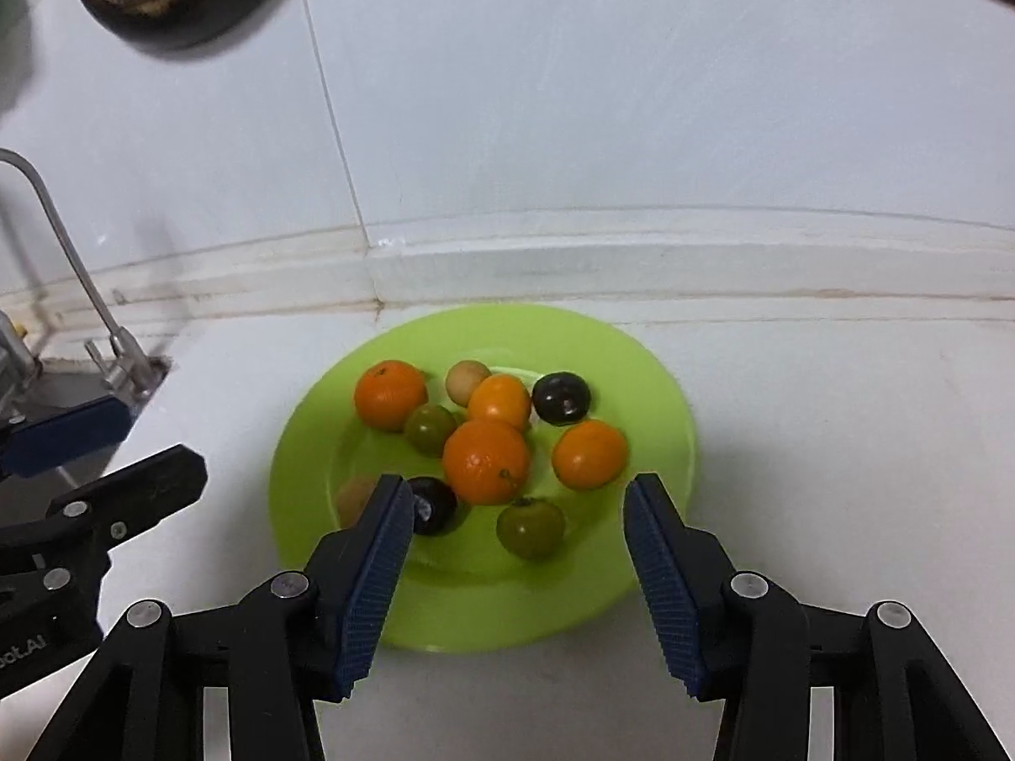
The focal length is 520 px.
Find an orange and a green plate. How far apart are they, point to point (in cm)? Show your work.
Orange: pixel (484, 460), depth ≈ 22.6 cm
Green plate: pixel (466, 597), depth ≈ 20.0 cm
Offset in the image plane ≈ 5.6 cm
Depth offset = 22.6 - 20.0 = 2.6 cm
Total distance = sqrt(offset in the image plane^2 + depth offset^2) = sqrt(5.6^2 + 2.6^2) = 6.2 cm
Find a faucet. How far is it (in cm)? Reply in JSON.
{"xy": [134, 369], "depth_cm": 35.6}
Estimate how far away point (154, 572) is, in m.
0.22
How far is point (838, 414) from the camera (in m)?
0.26
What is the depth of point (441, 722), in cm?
16.7
